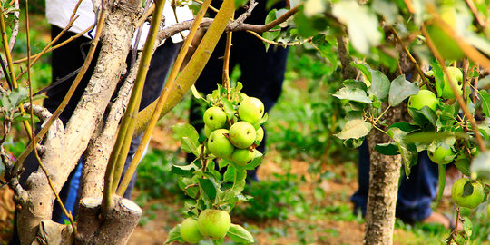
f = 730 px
**From the image, estimate how long the green apple at pixel (444, 36) really is. In meters, please.**
~0.06 m

**For this image, determine the depth of the cluster of green apple at pixel (435, 104). In meters, please.**
~1.32 m

**Width of the cluster of green apple at pixel (435, 104) please. In meters, please.**
~0.10 m

**Please work out how wide the dark trousers at pixel (407, 189) is. In meters, please.**
~0.37 m

**Need the cluster of green apple at pixel (435, 104)'s length. In meters, please.**
~0.17 m

**Next: the green apple at pixel (444, 36) or the dark trousers at pixel (407, 189), which is closer to the camera?**
the green apple

